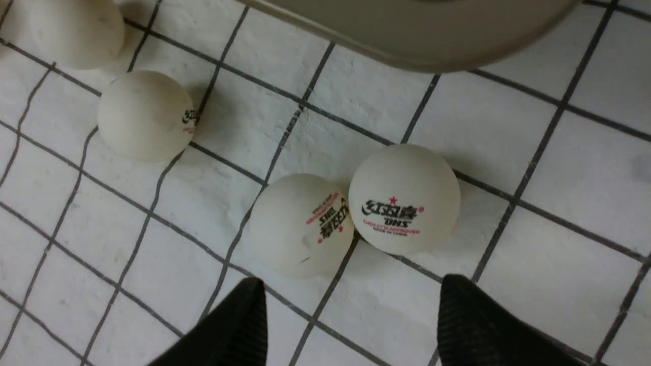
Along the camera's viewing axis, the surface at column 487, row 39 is 3.8 inches out.
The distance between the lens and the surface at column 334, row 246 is 6.5 inches.
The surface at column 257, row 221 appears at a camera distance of 6.7 inches.
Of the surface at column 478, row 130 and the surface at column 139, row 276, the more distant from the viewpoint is the surface at column 139, row 276.
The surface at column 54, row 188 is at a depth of 9.5 inches.
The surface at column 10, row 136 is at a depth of 9.9 inches.
